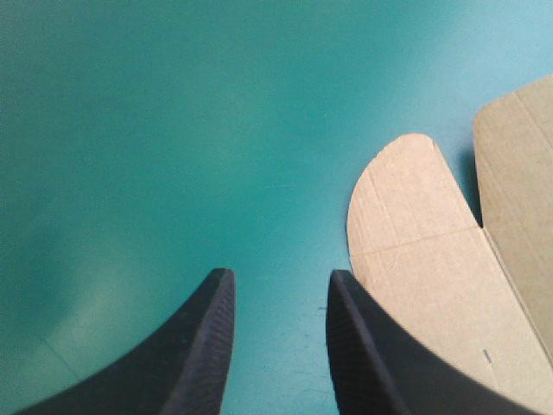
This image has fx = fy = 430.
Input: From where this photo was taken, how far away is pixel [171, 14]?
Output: Maybe 49.8 centimeters.
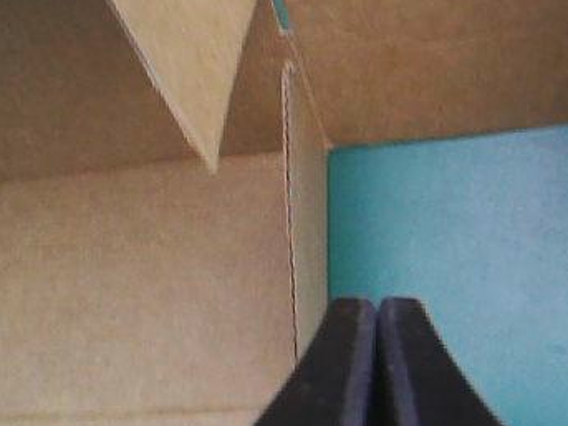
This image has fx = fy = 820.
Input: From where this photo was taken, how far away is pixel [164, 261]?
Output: Maybe 33.9 centimeters.
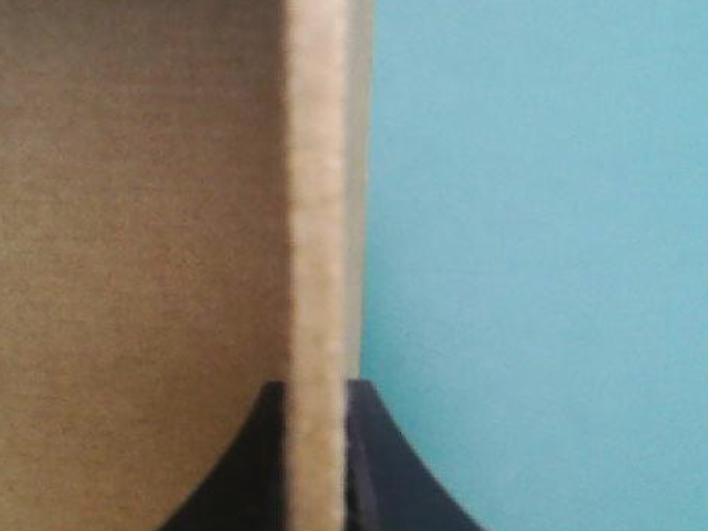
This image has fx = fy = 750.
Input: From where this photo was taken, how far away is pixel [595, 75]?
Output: Maybe 37.5 centimeters.
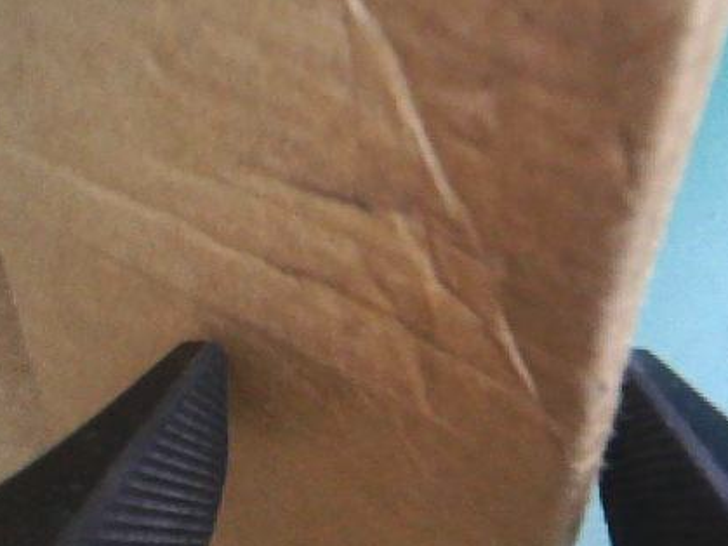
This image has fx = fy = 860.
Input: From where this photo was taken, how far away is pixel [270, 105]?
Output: Maybe 9.8 centimeters.
